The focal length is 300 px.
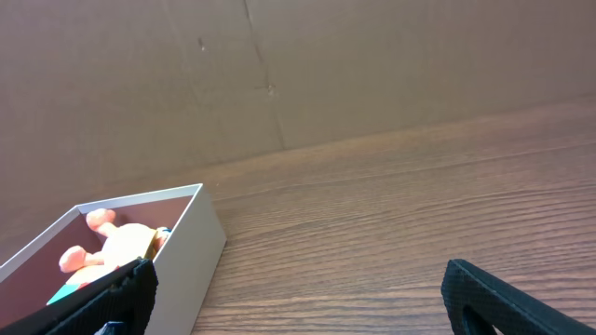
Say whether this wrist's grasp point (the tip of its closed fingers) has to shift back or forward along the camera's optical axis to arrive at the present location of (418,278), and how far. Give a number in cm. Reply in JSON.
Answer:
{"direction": "forward", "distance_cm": 20.0}

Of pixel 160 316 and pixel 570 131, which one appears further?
pixel 570 131

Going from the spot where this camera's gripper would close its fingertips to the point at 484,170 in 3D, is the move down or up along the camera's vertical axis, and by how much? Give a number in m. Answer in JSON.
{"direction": "up", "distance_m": 0.028}

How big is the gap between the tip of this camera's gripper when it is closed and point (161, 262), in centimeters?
21.9

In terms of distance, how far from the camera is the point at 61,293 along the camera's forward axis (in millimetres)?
317

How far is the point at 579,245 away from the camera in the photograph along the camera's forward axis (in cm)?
28.7

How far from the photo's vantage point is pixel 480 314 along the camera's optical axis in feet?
0.25

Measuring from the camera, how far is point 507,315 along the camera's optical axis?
6.6 cm

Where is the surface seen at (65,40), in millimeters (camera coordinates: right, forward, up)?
(-429, 559, 235)

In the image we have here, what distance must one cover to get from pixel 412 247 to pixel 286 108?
0.36 meters

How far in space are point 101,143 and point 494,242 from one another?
2.406 feet

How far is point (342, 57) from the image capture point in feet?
1.76

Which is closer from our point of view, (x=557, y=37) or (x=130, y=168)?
(x=557, y=37)

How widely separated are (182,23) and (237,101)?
0.540ft

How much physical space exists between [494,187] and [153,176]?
25.79 inches

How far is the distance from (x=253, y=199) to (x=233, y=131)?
0.613ft

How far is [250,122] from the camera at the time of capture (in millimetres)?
610

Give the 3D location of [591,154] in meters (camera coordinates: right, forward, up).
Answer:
(0.397, 0.401, 0.015)

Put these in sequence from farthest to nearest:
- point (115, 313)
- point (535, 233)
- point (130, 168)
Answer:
1. point (130, 168)
2. point (535, 233)
3. point (115, 313)

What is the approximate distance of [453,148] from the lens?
497 mm

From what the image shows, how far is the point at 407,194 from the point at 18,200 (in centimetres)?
91.2

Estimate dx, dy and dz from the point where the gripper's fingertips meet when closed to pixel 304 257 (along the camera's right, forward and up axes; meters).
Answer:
(0.012, 0.261, -0.072)

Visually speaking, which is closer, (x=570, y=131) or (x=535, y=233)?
(x=535, y=233)

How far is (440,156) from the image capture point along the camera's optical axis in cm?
48.2

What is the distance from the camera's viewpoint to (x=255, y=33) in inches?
20.92

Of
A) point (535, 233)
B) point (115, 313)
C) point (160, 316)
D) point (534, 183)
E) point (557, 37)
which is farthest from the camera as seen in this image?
point (557, 37)

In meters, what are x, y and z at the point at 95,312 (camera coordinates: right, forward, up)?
(-0.046, 0.070, -0.034)
